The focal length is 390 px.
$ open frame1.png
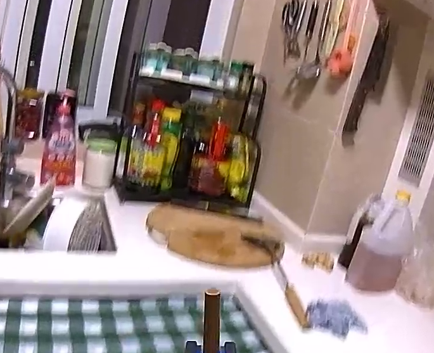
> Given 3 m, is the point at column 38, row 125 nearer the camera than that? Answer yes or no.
yes
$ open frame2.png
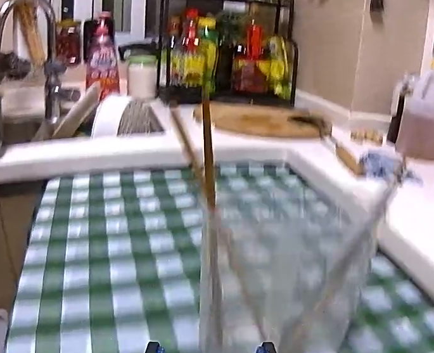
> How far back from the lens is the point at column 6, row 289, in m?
approximately 0.755 m
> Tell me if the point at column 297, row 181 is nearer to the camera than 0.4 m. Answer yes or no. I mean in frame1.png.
no
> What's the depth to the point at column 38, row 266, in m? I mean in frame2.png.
approximately 0.451 m
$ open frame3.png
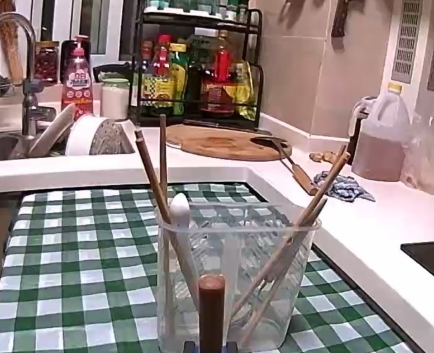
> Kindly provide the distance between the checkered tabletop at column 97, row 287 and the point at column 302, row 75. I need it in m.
approximately 0.836 m
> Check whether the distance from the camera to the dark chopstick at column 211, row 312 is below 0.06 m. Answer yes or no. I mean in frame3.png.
no
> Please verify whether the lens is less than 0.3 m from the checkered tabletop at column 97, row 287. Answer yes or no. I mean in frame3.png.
no
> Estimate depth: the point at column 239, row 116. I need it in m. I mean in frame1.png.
approximately 1.288 m
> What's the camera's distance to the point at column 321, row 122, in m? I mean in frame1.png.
approximately 0.959 m
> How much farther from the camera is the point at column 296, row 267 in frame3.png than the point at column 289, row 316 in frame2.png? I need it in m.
0.060 m
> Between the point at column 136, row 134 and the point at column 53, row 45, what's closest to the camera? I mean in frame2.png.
the point at column 136, row 134
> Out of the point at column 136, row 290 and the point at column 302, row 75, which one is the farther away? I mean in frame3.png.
the point at column 302, row 75
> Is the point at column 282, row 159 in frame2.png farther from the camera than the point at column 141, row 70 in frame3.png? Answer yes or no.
no
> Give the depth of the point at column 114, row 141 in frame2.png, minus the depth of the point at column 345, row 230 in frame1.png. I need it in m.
-0.217 m
